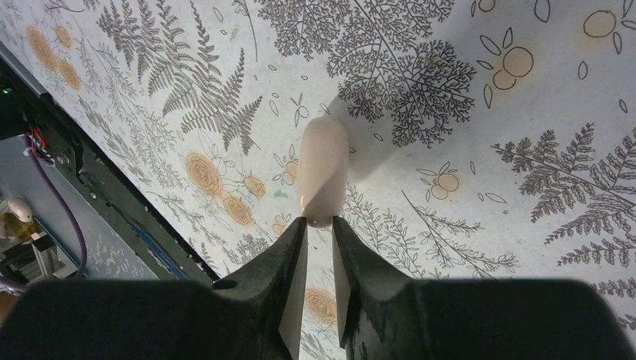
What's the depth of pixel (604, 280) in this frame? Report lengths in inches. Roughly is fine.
Approximately 6 in.
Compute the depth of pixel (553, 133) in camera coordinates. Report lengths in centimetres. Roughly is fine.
Pixel (553, 133) sits about 13 cm away.
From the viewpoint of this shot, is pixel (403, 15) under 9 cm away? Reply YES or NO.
NO
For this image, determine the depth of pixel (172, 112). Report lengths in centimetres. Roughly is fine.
It's about 25 cm away.
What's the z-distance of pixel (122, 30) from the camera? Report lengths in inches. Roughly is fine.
Pixel (122, 30) sits about 9 in away.
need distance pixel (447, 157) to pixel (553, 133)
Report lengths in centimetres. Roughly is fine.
I get 4 cm.
